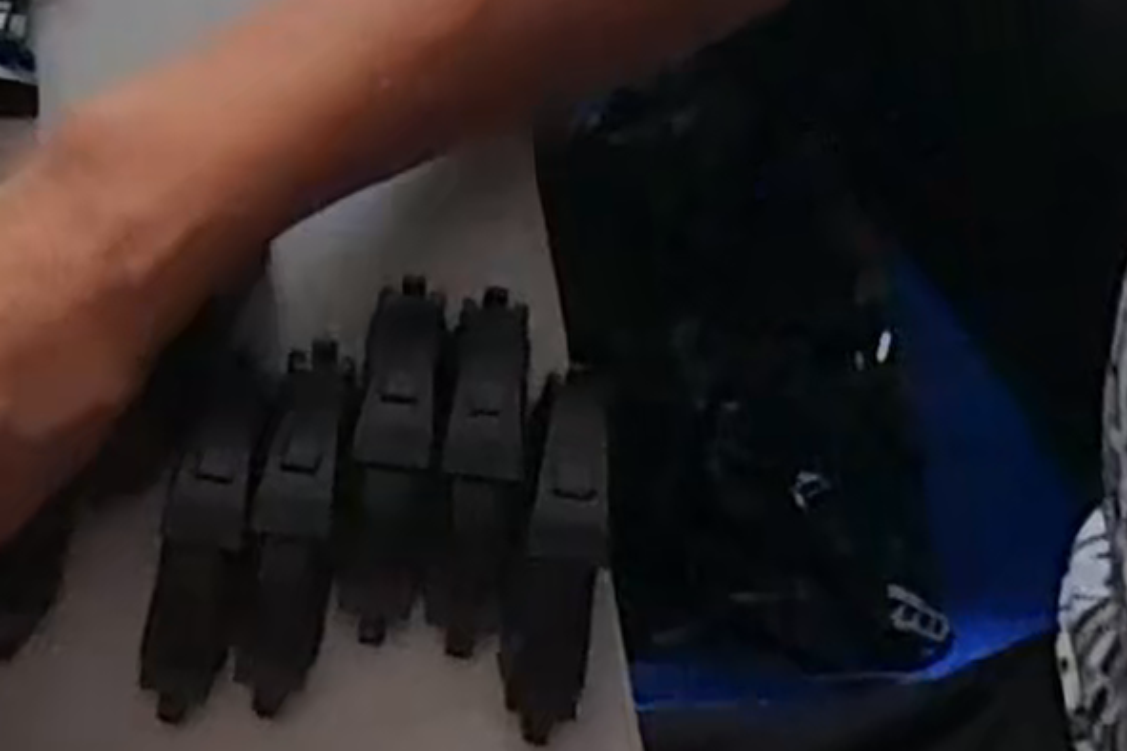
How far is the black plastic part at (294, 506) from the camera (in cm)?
32.5
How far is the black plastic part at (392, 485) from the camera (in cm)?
33.0
